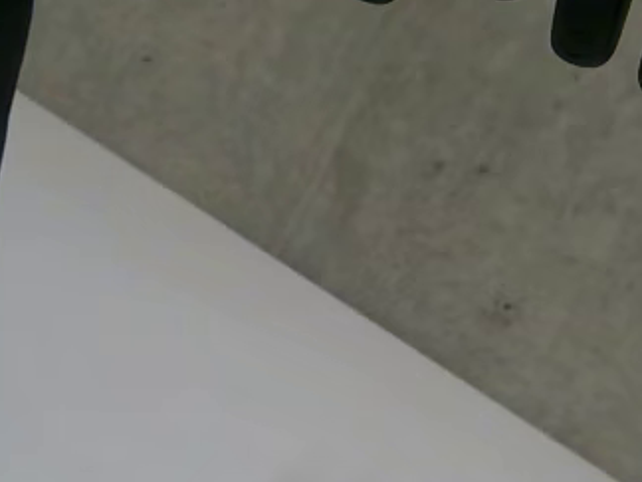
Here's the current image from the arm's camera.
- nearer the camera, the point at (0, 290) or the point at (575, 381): point at (0, 290)
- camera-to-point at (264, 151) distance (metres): 0.743
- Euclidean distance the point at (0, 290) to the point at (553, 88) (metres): 0.443
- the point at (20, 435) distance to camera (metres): 0.351
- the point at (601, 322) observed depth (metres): 0.639
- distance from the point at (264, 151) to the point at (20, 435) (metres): 0.436
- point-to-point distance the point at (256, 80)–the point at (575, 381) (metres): 0.395
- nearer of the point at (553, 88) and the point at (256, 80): point at (553, 88)
